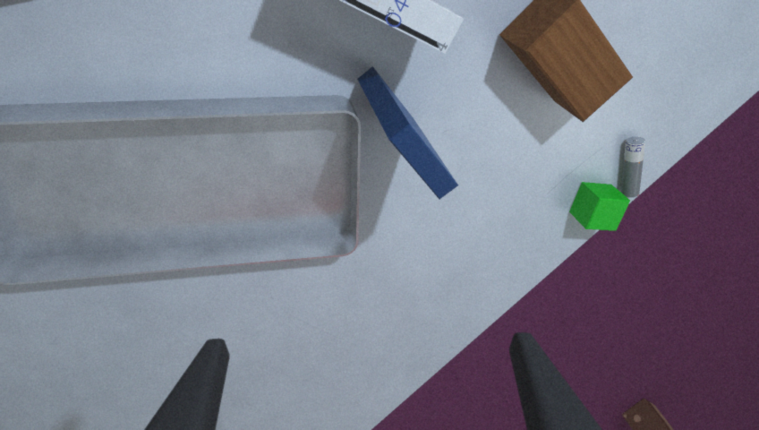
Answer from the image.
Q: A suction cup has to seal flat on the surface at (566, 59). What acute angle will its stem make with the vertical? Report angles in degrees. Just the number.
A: 0
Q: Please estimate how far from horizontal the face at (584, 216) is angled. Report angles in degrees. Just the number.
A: 90
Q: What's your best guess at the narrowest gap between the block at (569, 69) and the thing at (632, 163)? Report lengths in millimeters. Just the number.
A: 73
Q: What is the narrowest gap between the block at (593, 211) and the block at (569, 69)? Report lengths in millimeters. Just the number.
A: 82
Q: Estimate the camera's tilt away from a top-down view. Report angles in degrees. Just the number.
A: 34
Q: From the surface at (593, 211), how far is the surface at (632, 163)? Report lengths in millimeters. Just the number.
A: 50
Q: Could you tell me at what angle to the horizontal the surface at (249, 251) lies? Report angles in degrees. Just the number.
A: 90
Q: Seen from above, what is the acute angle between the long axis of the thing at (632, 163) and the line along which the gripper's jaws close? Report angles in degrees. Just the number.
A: 80
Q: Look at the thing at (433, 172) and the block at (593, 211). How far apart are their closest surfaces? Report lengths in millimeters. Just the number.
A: 161
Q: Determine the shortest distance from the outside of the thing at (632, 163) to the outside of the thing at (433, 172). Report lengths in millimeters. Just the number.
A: 177
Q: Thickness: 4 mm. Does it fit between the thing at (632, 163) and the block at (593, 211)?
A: yes
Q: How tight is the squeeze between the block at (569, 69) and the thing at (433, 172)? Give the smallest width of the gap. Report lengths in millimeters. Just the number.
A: 80
